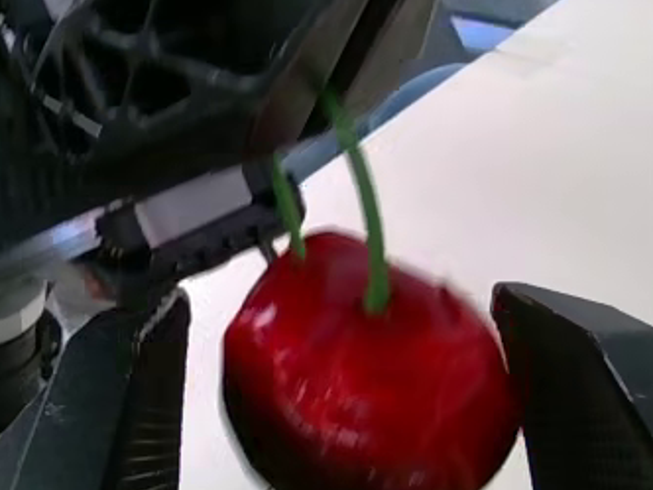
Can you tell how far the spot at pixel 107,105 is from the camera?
~3.7 inches
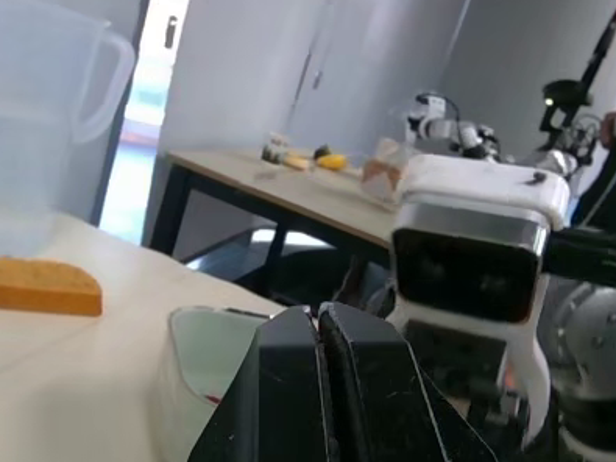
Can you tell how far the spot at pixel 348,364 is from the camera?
~2.8 inches
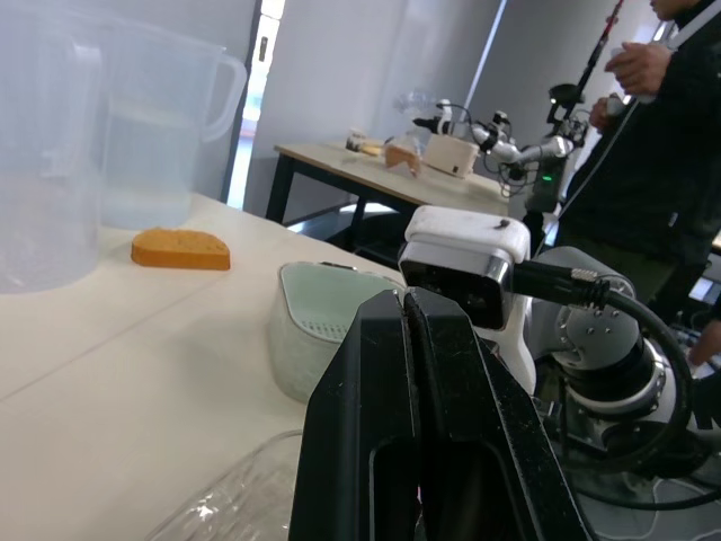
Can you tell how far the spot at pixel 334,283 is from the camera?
~19.9 inches
